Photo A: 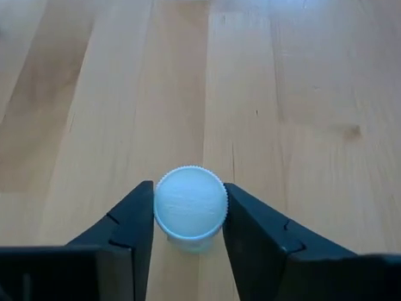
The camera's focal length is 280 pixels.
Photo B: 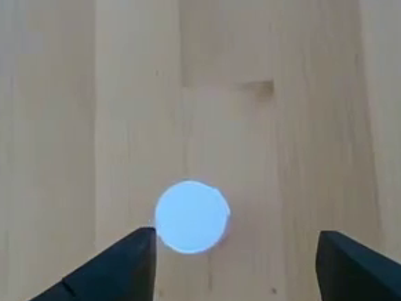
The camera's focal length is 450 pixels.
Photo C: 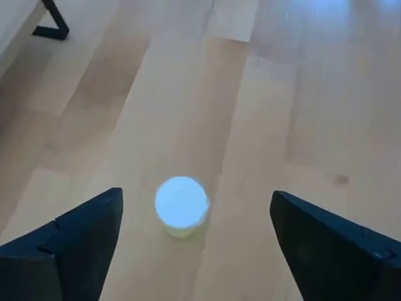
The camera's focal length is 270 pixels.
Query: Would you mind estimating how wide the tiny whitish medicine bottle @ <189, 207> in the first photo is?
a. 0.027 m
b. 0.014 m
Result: a.
